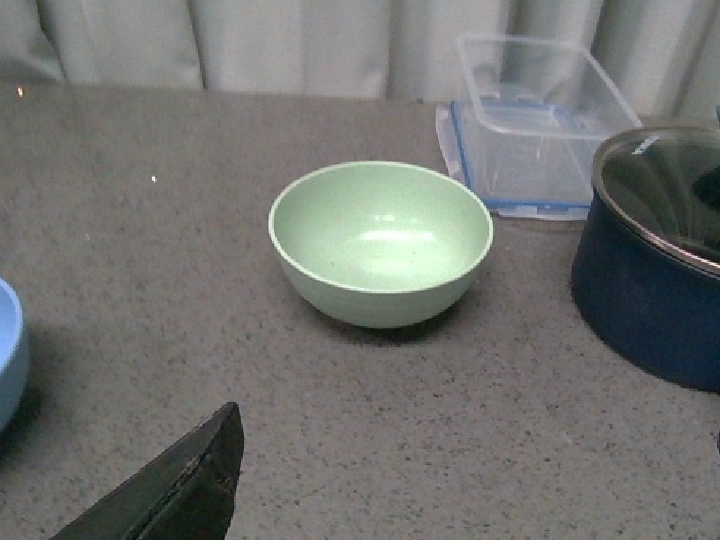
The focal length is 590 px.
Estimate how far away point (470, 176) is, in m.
0.49
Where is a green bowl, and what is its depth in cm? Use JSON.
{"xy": [379, 242], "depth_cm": 41.2}
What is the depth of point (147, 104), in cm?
57.9
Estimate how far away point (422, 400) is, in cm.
32.3
